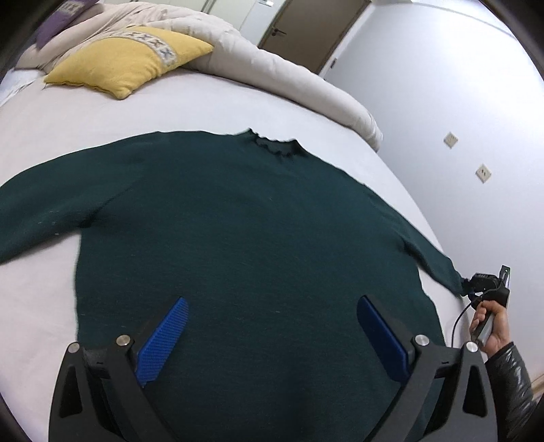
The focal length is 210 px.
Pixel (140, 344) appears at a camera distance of 2.5 inches.
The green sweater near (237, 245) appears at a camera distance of 7.8 inches.
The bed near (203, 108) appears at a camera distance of 15.1 inches.
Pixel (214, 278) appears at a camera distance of 6.6 inches.
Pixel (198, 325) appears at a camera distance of 5.5 inches.
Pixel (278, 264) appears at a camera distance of 8.1 inches.
